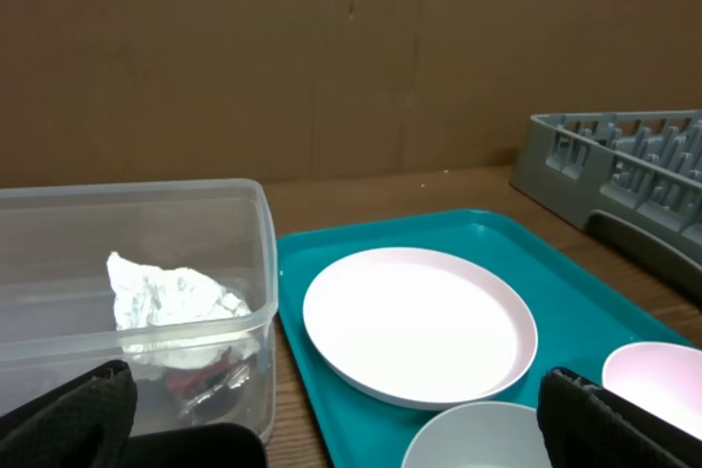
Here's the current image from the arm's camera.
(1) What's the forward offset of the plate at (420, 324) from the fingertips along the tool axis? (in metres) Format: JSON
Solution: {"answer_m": 0.218}
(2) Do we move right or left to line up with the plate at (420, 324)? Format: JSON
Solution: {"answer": "right"}
